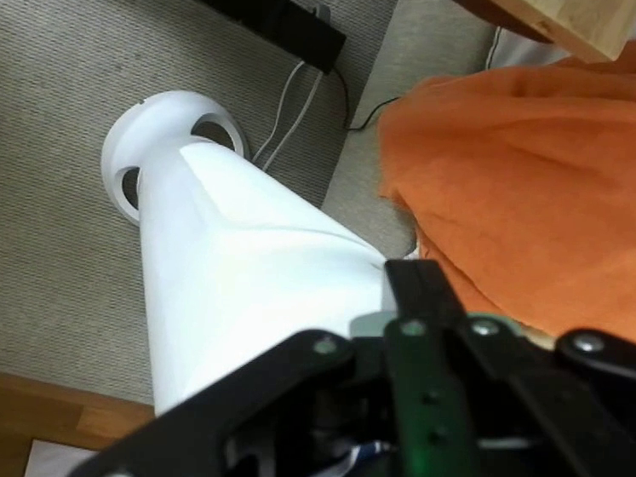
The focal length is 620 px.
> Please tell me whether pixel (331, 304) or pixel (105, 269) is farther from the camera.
pixel (105, 269)
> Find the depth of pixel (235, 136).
107 centimetres
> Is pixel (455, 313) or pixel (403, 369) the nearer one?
pixel (403, 369)
